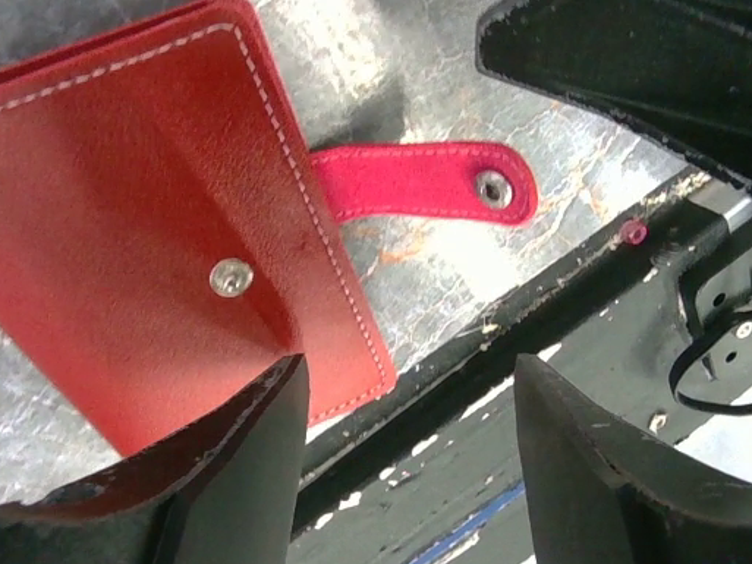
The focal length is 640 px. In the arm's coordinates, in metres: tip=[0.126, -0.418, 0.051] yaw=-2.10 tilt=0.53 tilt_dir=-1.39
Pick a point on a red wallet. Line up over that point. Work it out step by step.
Red wallet: pixel (110, 214)
Where the gripper would land: (377, 320)
Error right in the picture ≈ -0.056 m
Error up in the picture ≈ 0.042 m
Picture right, in the arm's axes = (cos(yaw), sin(yaw)) = (cos(-2.10), sin(-2.10)) = (-0.505, -0.863)
Picture up, in the arm's axes = (-sin(yaw), cos(yaw)) = (0.863, -0.505)
Move = error right * picture right + error up * picture up = -0.056 * (-0.505, -0.863) + 0.042 * (0.863, -0.505) = (0.065, 0.027) m
Goal = tip + move = (0.126, -0.418) + (0.065, 0.027) = (0.191, -0.391) m
Length of the move = sqrt(0.065^2 + 0.027^2) = 0.070 m
Lined up already (within 0.02 m)? 0.070 >= 0.02, so no
